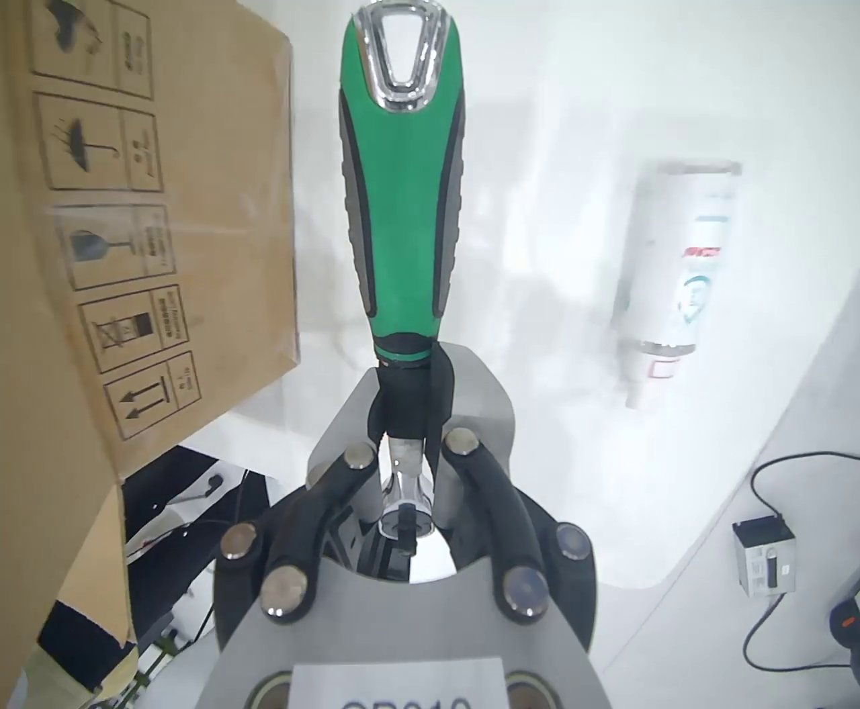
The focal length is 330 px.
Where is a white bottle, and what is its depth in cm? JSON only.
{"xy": [675, 268], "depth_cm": 16.6}
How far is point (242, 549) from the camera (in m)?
0.064
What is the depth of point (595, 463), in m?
0.256
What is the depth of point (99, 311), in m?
0.130
